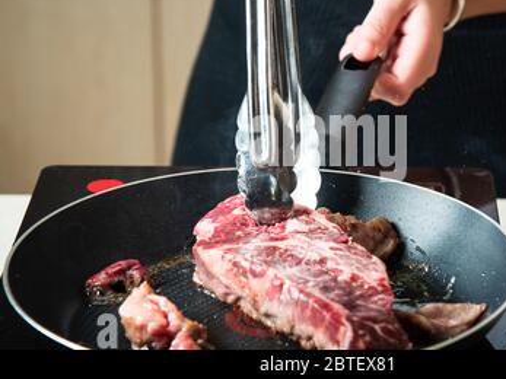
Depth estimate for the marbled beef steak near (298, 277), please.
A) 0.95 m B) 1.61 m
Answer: A
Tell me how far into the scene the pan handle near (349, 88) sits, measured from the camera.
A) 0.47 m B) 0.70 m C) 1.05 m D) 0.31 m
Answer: C
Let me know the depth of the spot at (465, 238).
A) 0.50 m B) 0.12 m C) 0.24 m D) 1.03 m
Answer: D
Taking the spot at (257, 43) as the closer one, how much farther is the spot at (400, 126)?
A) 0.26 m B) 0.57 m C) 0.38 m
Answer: C
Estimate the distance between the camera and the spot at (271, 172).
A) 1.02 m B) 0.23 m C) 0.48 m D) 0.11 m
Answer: A
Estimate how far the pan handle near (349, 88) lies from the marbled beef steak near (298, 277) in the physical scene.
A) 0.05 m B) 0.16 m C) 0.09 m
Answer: B
